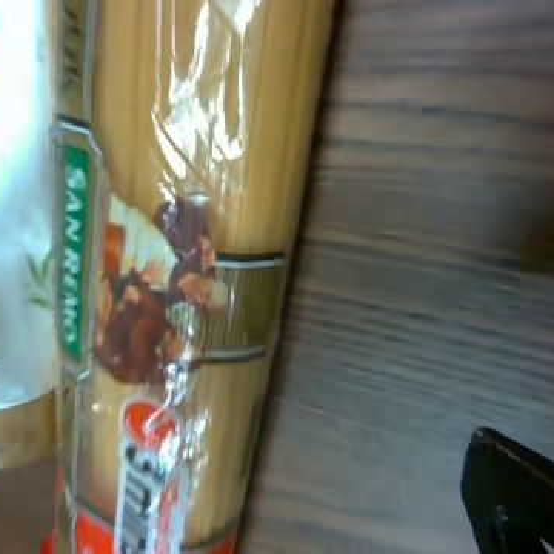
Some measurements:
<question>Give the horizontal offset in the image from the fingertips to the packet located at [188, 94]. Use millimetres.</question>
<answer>left: 7 mm</answer>
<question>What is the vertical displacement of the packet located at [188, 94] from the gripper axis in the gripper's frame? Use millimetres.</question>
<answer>up: 61 mm</answer>
